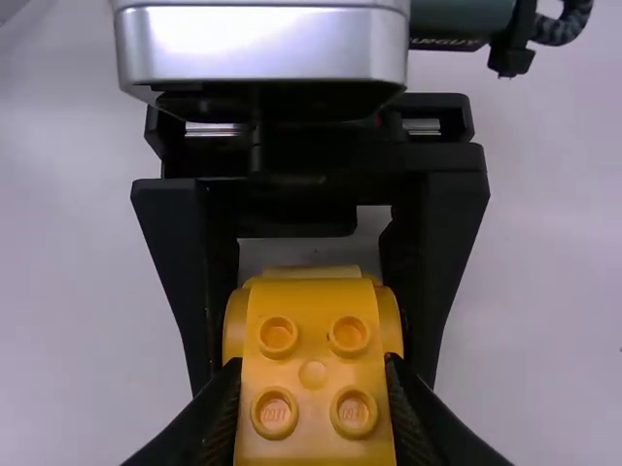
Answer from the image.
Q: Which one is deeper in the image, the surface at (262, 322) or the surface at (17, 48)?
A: The surface at (17, 48).
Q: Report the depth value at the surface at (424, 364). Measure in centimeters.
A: ~10.8 centimeters.
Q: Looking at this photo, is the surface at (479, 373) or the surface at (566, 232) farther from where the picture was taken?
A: The surface at (566, 232).
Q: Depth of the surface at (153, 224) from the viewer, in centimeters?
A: ~10.3 centimeters.
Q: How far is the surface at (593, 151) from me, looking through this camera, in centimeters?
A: ~20.8 centimeters.
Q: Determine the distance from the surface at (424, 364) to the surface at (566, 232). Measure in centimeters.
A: ~11.5 centimeters.
